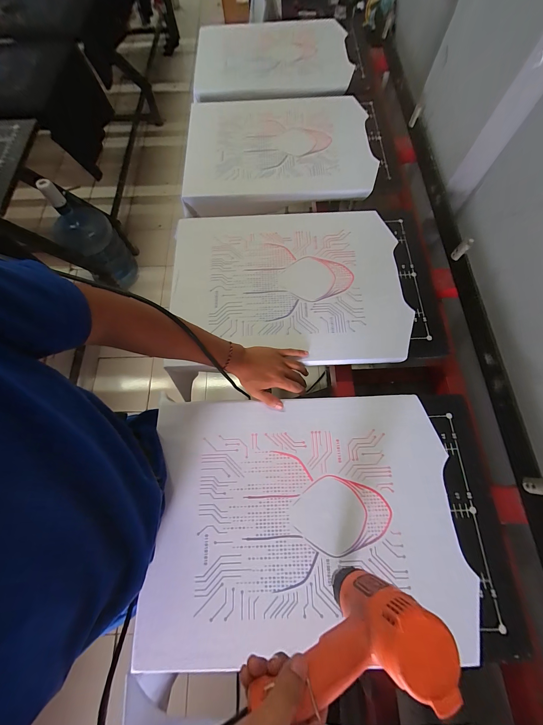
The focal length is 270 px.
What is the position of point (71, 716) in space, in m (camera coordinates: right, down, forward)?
(-0.275, 0.487, 0.371)

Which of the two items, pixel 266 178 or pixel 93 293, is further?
pixel 266 178

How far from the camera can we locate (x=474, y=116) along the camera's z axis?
0.601 meters

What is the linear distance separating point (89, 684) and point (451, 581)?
0.572 metres

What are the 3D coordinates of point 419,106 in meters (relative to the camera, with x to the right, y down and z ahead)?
(0.421, -0.726, 0.763)

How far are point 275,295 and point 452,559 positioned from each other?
57.9cm

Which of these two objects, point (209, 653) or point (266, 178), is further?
point (266, 178)

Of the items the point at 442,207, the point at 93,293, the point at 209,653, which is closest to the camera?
the point at 93,293

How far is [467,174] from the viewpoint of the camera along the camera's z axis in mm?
685

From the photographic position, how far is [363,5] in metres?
1.086

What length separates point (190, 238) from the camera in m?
0.678

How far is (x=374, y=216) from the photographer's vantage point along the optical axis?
67.6cm

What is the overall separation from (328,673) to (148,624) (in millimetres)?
320

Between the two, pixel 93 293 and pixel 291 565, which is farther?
pixel 291 565

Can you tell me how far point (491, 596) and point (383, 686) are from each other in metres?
0.227

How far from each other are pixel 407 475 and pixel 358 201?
2.310ft

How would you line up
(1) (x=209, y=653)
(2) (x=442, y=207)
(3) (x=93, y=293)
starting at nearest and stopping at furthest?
(3) (x=93, y=293), (1) (x=209, y=653), (2) (x=442, y=207)

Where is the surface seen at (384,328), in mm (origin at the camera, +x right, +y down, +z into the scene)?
(241, -73, 573)

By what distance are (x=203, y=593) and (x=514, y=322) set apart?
2.888 ft

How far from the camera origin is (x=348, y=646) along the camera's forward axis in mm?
265

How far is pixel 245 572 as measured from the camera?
17.29 inches

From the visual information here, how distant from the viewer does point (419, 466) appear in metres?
0.489

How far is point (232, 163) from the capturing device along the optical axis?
0.805 meters
